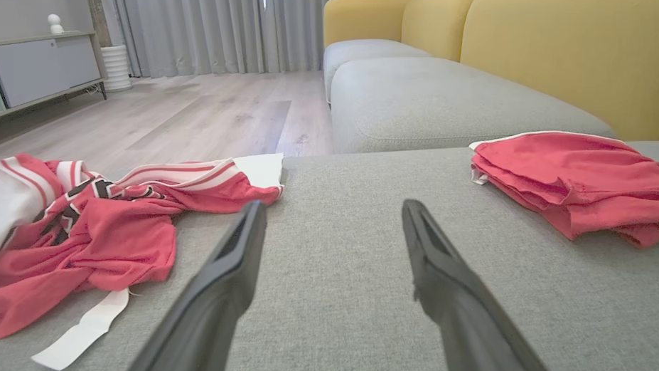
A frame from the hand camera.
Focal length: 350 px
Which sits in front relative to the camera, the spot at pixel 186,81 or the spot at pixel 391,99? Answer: Pretty sure it's the spot at pixel 391,99.
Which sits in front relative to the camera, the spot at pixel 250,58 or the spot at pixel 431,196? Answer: Pretty sure it's the spot at pixel 431,196.
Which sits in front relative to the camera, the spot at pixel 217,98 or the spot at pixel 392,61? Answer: Pretty sure it's the spot at pixel 392,61.
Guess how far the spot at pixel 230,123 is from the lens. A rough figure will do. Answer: About 2.0m.
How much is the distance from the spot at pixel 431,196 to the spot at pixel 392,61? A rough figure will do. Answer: 1.2m
